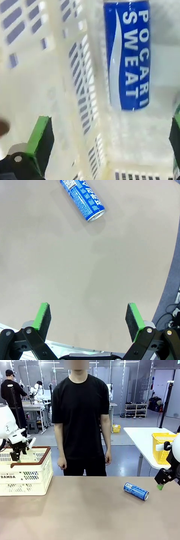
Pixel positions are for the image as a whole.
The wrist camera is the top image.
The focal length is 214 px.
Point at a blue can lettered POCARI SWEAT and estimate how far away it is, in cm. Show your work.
Location: (127, 53)
Opposite edges: (107, 56), (150, 53)
Size in the image = sqrt((150 - 107)^2 + (56 - 53)^2) = 43 px
True size: about 4.5 cm
Distance = focal length * true size / size in the image = 214 * 4.5 / 43 = 22.4 cm
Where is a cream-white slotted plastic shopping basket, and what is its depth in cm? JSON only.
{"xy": [26, 3], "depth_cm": 15.7}
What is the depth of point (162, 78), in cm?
27.3
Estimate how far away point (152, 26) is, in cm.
25.3
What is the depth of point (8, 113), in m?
0.134
